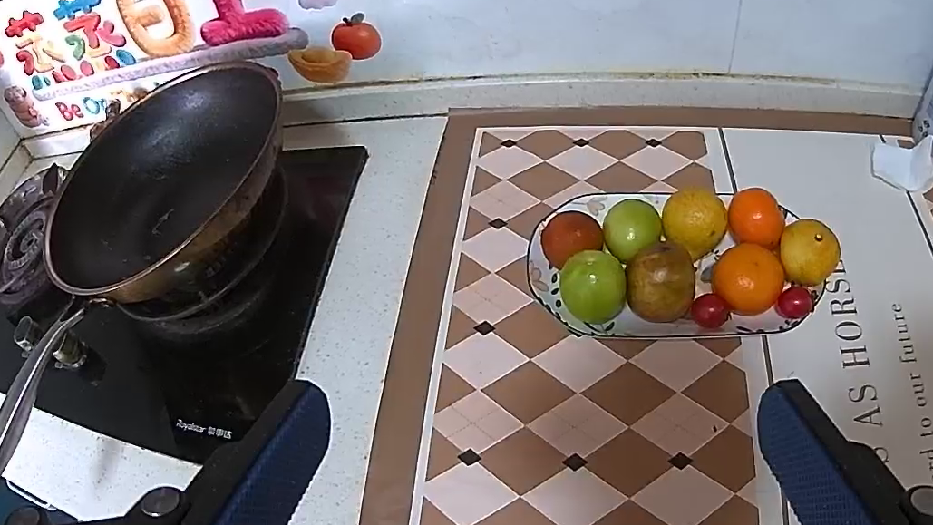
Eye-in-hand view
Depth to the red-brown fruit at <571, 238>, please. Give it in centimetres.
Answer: 47.0 cm
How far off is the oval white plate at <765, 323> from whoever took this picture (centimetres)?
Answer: 44.2 cm
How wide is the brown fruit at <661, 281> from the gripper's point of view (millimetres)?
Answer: 56 mm
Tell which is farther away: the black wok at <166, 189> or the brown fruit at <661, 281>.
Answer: the black wok
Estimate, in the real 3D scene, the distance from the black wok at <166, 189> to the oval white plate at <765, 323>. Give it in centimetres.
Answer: 64.2 cm
